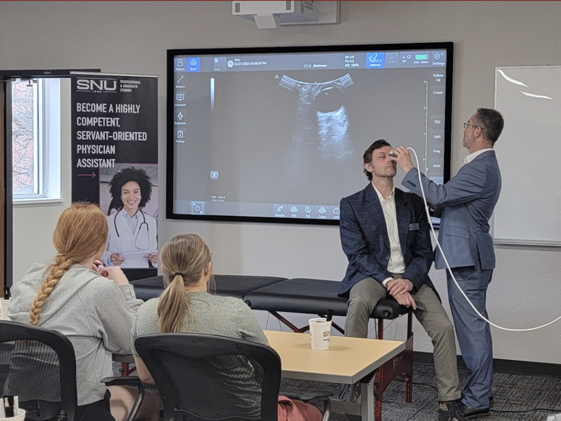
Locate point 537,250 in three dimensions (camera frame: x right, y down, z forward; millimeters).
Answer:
(1617, 249, 5097)

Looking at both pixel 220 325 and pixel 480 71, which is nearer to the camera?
pixel 220 325

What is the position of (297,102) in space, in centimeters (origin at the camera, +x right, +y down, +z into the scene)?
(12, -75, 556)

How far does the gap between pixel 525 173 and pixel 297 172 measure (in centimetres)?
151

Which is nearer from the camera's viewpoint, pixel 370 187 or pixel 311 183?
pixel 370 187

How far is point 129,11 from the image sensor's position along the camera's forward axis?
19.5 ft

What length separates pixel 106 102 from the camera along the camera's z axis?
5.48 m

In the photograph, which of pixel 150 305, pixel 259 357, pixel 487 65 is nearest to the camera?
pixel 259 357

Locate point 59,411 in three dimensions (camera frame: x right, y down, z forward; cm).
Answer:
(-69, 63, 249)

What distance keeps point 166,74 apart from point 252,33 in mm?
714

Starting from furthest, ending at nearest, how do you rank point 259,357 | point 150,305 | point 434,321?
point 434,321 > point 150,305 > point 259,357

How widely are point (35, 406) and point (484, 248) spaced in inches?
100.0

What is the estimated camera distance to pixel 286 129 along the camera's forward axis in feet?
18.4

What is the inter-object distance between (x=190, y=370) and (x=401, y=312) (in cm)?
228

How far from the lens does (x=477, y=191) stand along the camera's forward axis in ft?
13.6

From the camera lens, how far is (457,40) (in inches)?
203

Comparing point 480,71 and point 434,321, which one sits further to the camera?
point 480,71

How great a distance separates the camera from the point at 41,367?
242cm

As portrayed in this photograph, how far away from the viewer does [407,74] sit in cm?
527

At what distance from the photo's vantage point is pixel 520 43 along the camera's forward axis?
16.5 feet

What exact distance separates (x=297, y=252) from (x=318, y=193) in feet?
1.45

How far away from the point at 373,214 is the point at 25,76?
3.23 meters

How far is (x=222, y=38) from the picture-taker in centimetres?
570
